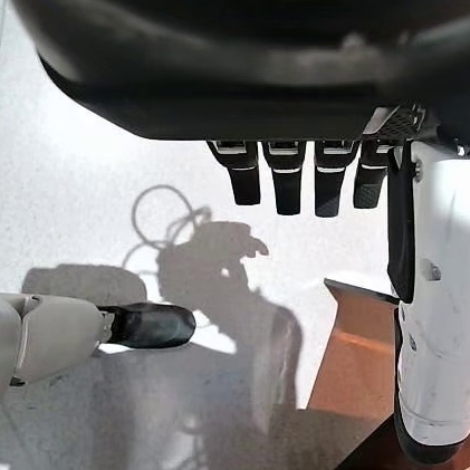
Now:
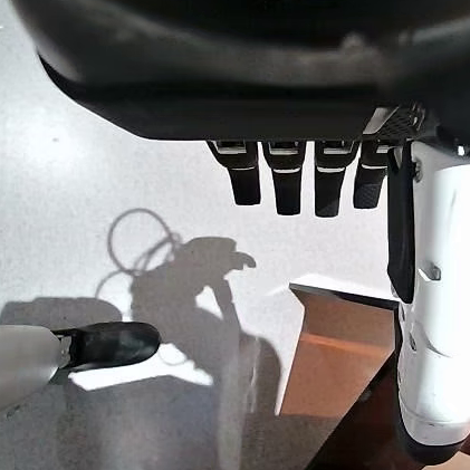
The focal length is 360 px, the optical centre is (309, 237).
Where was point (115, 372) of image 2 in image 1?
[152, 352]
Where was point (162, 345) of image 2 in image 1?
[197, 329]
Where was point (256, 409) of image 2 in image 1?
[284, 400]
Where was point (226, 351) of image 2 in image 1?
[258, 340]
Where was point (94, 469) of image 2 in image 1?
[127, 443]
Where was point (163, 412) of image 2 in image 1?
[195, 395]
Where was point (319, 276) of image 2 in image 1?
[356, 273]
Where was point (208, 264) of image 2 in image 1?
[246, 252]
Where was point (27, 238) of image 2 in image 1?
[77, 214]
